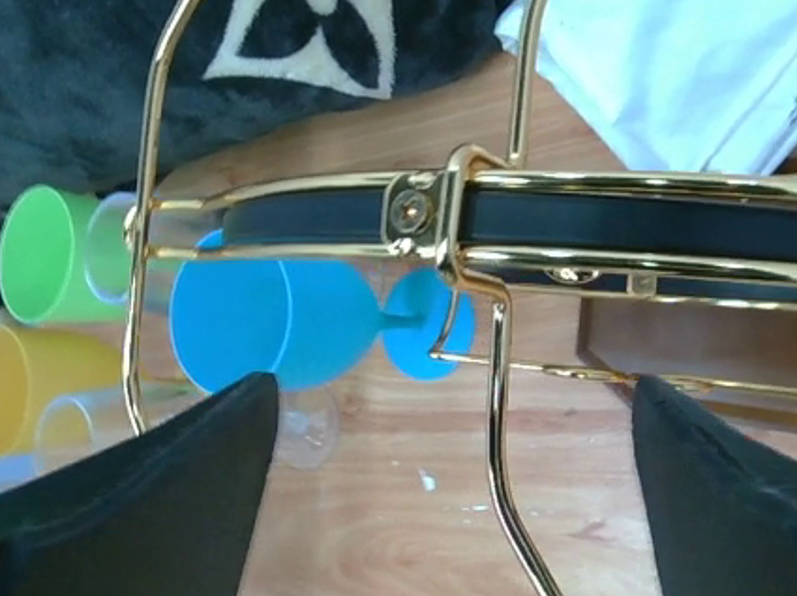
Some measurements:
(1) If a line-scan sensor read this frame column by column starting from the left edge, which would it capture first, the green cup seen at (42, 248) or the blue cup seen at (295, 319)?
A: the green cup
B: the blue cup
Solution: A: the green cup
(2) Sliding the green cup seen at (42, 248) straight sideways in the image until it meets the blue cup seen at (295, 319), which direction would it travel: right or left?
A: right
B: left
Solution: A: right
